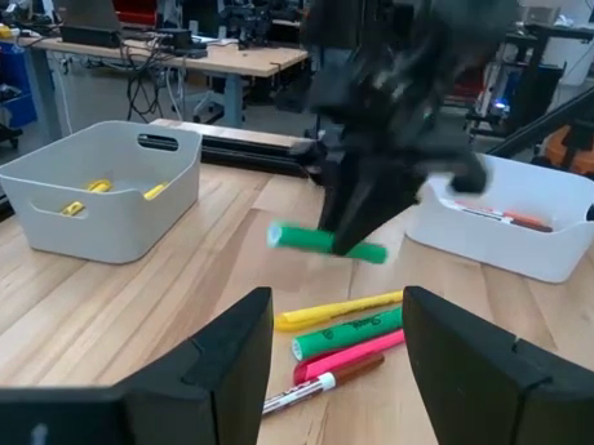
Query: how much further forward from fingertips to the green marker at column 326, row 243
(Unit: m) Leave out the unit.
Result: 0.201
Query: Is the green marker at column 326, row 243 on the gripper's line, within 0.04 metres? (Y/N)
Result: N
